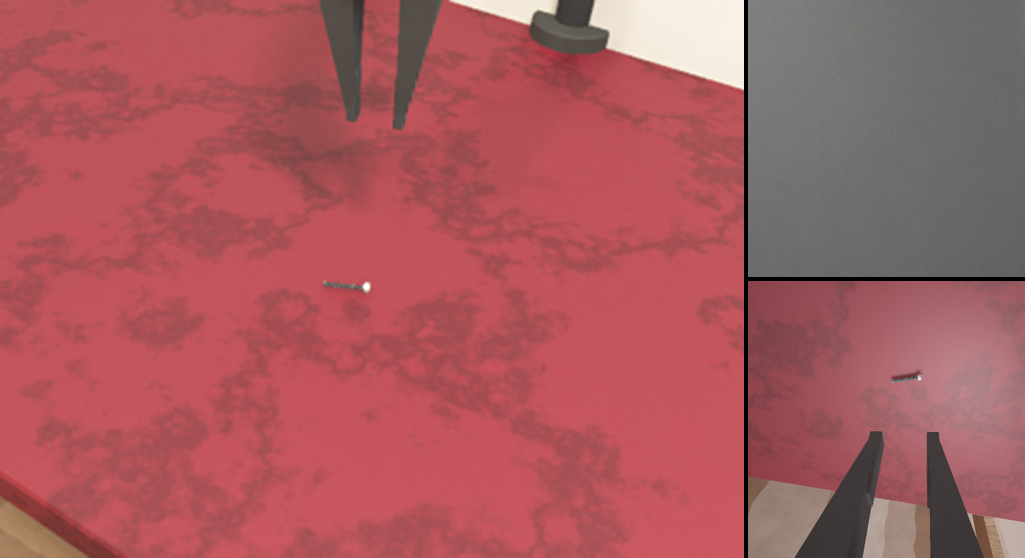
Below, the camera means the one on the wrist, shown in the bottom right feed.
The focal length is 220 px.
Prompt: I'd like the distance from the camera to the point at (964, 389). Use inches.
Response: approx. 9.3 inches

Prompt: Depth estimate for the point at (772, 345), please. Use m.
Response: approx. 0.236 metres

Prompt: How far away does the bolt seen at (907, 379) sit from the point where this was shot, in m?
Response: approx. 0.232 metres

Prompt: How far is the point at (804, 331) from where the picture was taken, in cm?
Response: approx. 22.0 centimetres

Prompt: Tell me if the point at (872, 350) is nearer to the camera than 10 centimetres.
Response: no

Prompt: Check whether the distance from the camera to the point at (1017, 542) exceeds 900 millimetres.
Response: yes

